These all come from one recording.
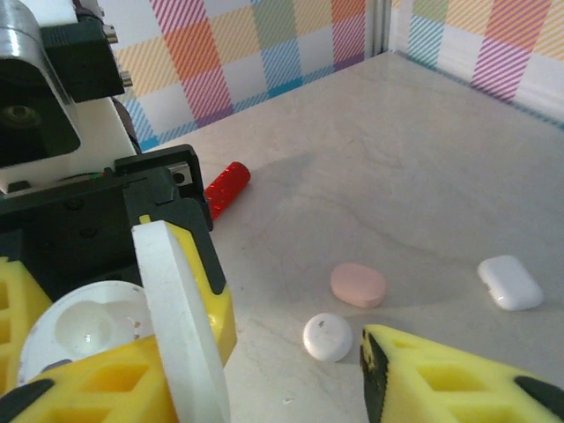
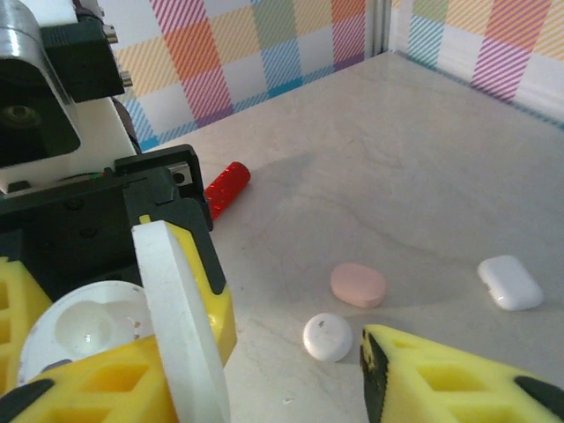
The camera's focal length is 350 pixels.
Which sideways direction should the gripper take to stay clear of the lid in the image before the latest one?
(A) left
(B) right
B

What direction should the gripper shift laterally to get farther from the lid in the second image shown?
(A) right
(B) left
A

